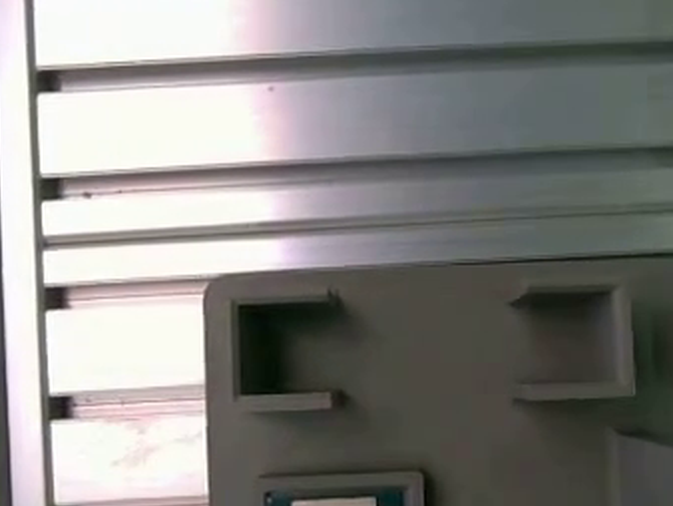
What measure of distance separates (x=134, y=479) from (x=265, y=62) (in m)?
0.16

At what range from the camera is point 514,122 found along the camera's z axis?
29.3 centimetres

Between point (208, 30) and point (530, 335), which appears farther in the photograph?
point (208, 30)

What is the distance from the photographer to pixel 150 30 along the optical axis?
30.7 centimetres

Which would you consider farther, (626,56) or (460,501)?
(626,56)

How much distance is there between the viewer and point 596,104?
0.958 feet

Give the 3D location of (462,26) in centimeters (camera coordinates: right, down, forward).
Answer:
(4.7, -8.3, 29.9)

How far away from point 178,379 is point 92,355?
0.03m

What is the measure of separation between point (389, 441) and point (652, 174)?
13.8 cm

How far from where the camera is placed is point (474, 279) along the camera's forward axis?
0.919ft

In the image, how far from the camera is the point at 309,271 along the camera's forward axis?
0.942ft

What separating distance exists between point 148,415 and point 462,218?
0.14 m

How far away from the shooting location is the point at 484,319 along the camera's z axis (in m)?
0.28

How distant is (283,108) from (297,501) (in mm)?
141

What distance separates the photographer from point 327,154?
29.6 centimetres

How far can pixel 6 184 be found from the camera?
30.3 cm

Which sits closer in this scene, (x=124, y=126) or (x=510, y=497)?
(x=510, y=497)

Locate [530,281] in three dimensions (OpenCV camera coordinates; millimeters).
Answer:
(61, 9, 244)

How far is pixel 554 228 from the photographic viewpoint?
0.29m

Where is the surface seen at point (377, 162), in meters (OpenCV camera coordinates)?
(0.015, -0.033, 0.295)

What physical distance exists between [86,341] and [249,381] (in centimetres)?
7.6
